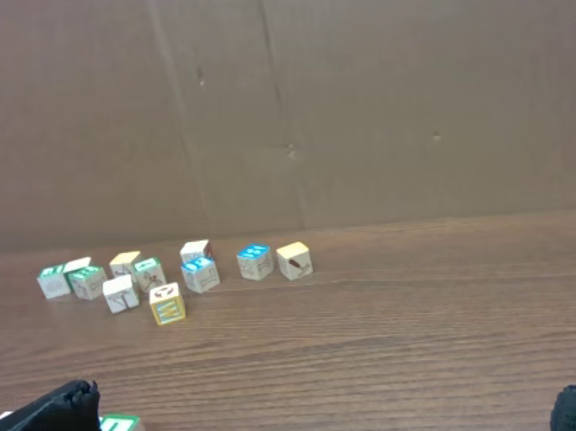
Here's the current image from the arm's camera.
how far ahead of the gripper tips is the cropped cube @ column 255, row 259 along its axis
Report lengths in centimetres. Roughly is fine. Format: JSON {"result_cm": 40}
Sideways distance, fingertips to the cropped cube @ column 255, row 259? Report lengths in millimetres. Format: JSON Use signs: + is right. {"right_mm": -98}
